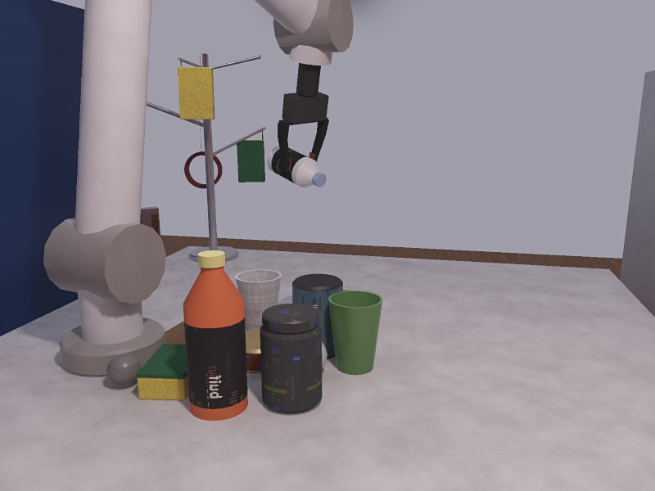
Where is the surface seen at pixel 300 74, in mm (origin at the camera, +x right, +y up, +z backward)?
(-54, 344, -1125)

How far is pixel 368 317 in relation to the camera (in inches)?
28.91

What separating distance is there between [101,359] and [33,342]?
0.198 metres

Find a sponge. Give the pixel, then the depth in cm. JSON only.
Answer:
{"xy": [164, 375], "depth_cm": 68.3}

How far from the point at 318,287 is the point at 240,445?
252mm

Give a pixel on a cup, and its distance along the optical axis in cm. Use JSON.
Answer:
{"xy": [258, 294], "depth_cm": 86.2}

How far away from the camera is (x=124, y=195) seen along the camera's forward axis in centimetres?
75.4

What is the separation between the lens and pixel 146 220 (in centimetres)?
243.4

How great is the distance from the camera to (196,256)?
4.407 ft

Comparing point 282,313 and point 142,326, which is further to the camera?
point 142,326

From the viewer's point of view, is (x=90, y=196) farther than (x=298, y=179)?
No

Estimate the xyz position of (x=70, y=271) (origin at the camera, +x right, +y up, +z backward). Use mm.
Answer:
(-344, -34, -746)

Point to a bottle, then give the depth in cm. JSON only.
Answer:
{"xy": [215, 342], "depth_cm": 62.4}

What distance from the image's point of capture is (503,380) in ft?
2.439

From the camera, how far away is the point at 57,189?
1210 millimetres

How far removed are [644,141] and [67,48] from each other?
2.253 metres

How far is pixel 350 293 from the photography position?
79.4 cm

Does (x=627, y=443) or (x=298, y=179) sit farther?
(x=298, y=179)

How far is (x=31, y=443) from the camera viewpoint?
1.972 feet

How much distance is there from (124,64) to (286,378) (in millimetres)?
458
